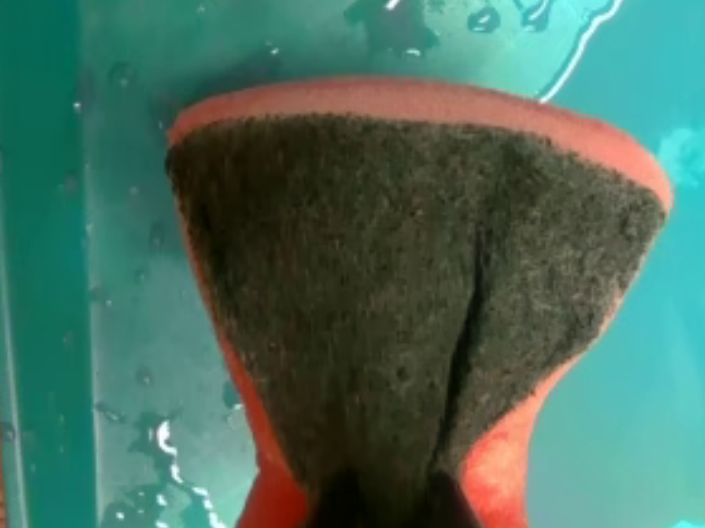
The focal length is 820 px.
**What's the camera depth reading for the surface at (334,400) (centimetres)? Answer in JSON.**
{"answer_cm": 9}

**Which is nearer in depth, the surface at (39,458) or the surface at (473,142)? Answer in JSON.**
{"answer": "surface at (473,142)"}

**Determine whether the orange sponge at pixel (413,274) or the surface at (36,130) is closer to the camera. Answer in JSON.**
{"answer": "orange sponge at pixel (413,274)"}

**Estimate the true distance between the orange sponge at pixel (413,274) and the surface at (531,382). (in centimetres) Answer in JSON.**
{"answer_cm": 2}

**The surface at (473,142) and the surface at (648,294): distance (centimetres)? Answer in JSON.**
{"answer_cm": 9}

**Please compare the surface at (531,382) and the surface at (648,294) and say which is nearer to the camera. Answer in JSON.**
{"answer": "surface at (531,382)"}

**how far away is the surface at (39,458) from the surface at (334,400)
(in centimetres) Answer in JSON.**
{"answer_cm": 10}

